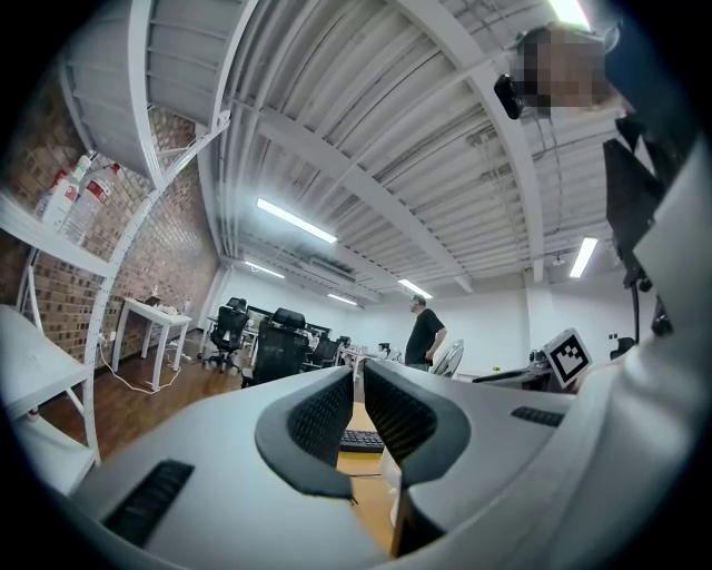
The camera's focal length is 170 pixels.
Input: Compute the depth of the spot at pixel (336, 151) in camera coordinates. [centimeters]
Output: 149 centimeters
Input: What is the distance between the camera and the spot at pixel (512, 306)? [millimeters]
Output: 2724 millimeters
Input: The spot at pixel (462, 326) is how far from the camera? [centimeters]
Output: 341 centimeters
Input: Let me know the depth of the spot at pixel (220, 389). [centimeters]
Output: 152 centimeters
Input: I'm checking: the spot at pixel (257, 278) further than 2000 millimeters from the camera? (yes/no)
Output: yes
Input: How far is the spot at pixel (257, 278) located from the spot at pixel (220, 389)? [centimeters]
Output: 308 centimeters
